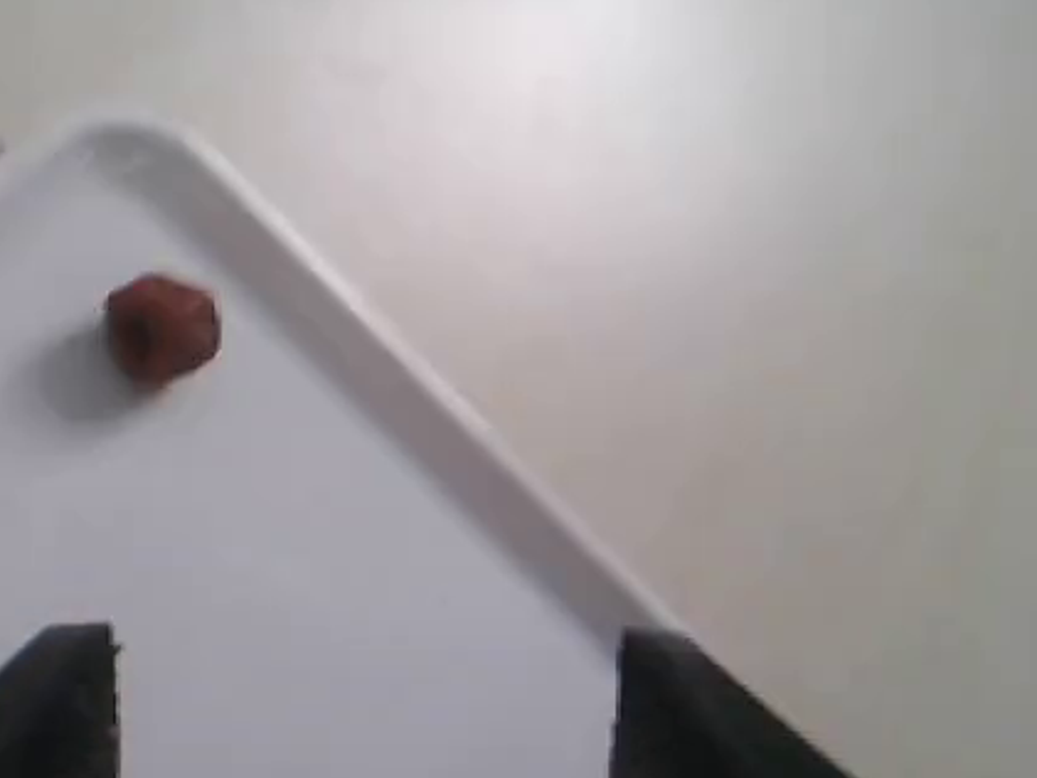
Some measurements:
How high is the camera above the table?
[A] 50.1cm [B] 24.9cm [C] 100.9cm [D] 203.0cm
[B] 24.9cm
